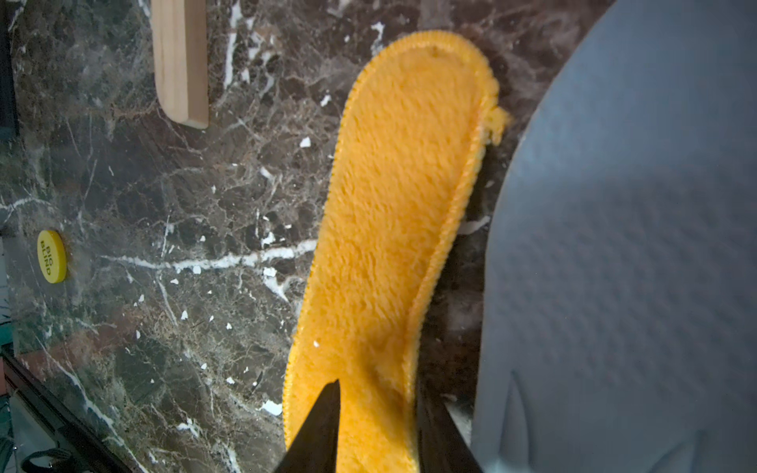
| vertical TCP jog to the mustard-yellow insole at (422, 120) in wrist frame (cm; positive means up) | 8.2 |
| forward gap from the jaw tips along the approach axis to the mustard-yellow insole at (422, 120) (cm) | 4.0 |
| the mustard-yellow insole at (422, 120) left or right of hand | right |
